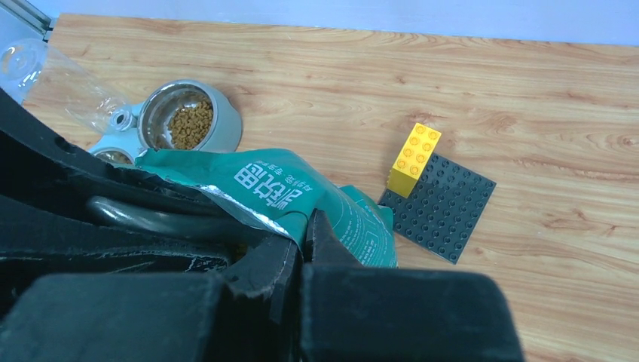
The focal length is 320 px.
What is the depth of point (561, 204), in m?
0.434
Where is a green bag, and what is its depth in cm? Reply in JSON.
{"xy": [262, 184], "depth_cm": 14.9}
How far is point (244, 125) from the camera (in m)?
0.537
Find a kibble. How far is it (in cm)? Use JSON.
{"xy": [189, 124], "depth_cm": 52.4}
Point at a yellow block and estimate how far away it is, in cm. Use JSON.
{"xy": [409, 165], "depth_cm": 36.9}
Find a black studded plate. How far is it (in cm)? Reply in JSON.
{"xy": [438, 214], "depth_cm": 44.7}
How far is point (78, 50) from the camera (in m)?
0.635
